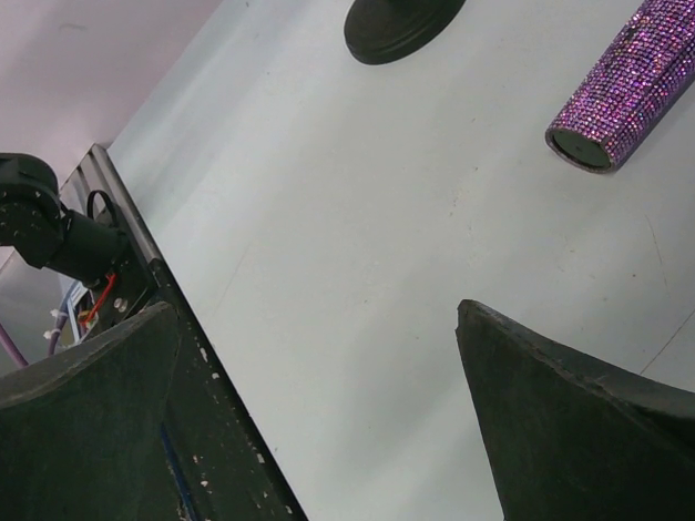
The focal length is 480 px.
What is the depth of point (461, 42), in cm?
33.6
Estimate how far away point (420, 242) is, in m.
0.285
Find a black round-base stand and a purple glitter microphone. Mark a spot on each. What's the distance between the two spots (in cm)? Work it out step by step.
Black round-base stand: pixel (398, 17), depth ≈ 37.0 cm
Purple glitter microphone: pixel (685, 21), depth ≈ 20.7 cm
Difference in the image plane ≈ 12.9 cm
Depth difference = 37.0 − 20.7 = 16.3 cm
Distance = √(difference in the image plane² + depth difference²) = √(12.9² + 16.3²) = 20.8 cm
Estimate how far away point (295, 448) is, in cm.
27.7
